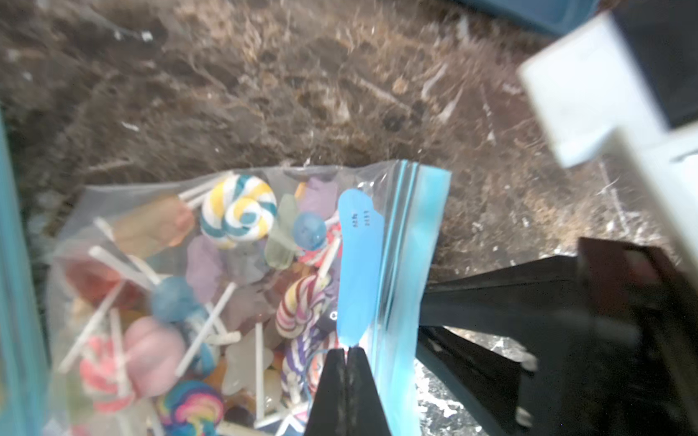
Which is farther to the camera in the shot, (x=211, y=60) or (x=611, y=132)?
(x=211, y=60)

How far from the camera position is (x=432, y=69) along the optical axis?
0.149 m

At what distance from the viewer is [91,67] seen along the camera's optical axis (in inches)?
3.77

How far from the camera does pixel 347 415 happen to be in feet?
0.229

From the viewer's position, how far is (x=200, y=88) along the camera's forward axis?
109 millimetres

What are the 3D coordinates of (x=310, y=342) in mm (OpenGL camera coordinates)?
(-15, -43, -107)

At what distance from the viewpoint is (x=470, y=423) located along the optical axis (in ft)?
0.586

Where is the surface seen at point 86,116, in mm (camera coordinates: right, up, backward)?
(-94, 34, -96)

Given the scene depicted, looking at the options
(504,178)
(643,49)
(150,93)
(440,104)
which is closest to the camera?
(643,49)

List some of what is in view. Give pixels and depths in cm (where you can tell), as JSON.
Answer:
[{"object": "candies", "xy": [237, 210], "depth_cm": 9.9}, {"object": "ziploc bag", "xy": [397, 258]}]

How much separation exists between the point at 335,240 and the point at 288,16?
0.308 feet

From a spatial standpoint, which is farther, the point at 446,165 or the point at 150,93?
the point at 446,165

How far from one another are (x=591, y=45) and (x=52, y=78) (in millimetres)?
162

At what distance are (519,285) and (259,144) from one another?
0.116m

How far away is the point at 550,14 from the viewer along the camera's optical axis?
175 mm

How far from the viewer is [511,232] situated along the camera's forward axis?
180 millimetres

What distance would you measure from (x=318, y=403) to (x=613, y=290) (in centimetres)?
9.5

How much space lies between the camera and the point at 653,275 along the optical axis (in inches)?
3.85
